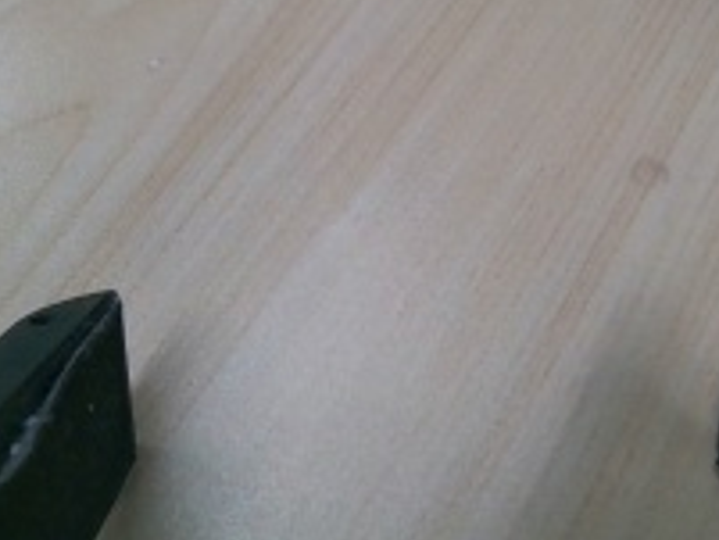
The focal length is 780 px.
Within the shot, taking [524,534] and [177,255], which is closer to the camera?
[524,534]

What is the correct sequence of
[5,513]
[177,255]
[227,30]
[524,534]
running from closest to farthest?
[5,513]
[524,534]
[177,255]
[227,30]

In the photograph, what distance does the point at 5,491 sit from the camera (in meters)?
0.064

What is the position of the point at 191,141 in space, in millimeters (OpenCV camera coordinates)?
(-28, -21, 129)

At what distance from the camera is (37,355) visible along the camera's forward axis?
75 mm

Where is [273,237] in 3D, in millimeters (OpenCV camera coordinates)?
(-13, -5, 120)

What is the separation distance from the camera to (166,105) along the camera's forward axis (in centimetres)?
13.3

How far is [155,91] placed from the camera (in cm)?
13.5

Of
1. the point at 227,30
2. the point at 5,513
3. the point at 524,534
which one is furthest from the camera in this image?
the point at 227,30

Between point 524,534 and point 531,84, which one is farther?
point 531,84

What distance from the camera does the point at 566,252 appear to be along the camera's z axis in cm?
11.9

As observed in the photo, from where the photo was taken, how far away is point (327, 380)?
10.8 cm

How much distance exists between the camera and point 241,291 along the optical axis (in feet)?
0.379

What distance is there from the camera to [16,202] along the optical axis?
0.404 feet

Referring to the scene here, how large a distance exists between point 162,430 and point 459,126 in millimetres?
68

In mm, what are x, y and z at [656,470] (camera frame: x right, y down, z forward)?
(39, 26, 102)

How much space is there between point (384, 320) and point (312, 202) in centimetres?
2.4

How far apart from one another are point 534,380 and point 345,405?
27 millimetres

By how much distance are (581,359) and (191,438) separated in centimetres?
5.5

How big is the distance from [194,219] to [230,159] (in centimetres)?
1.3

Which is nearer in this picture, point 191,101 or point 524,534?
point 524,534

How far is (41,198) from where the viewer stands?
0.405 feet
